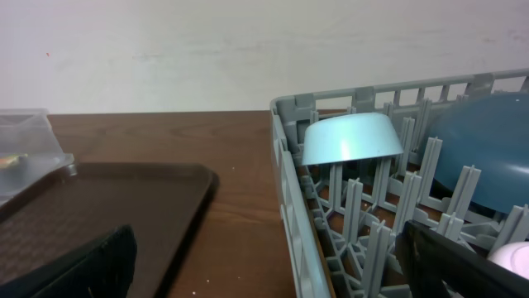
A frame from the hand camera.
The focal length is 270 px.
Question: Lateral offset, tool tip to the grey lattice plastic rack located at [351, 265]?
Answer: Right 90 millimetres

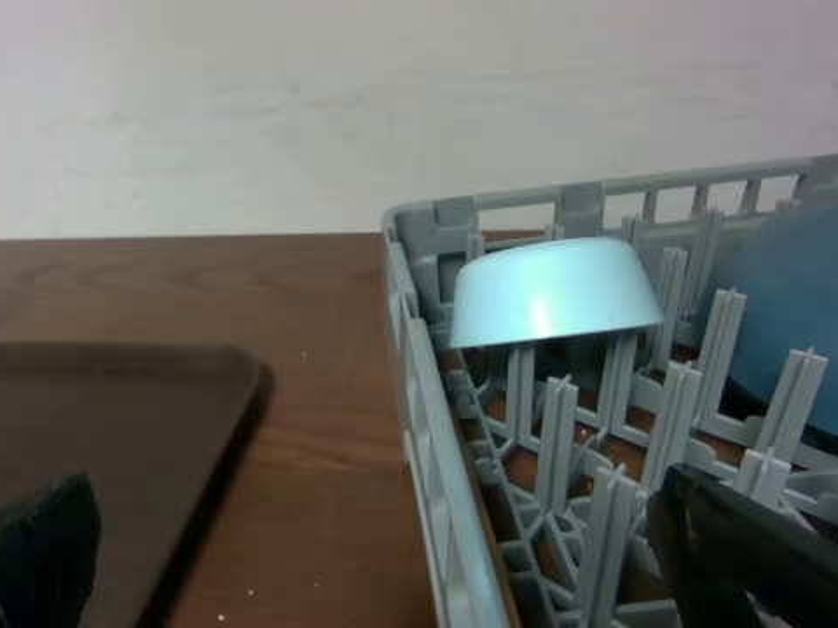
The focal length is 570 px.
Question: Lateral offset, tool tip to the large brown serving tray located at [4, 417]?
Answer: Left 264 millimetres

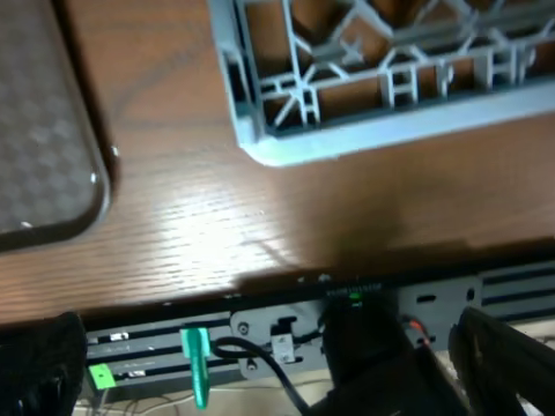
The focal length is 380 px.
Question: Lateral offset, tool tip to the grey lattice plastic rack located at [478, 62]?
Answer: Right 146 millimetres

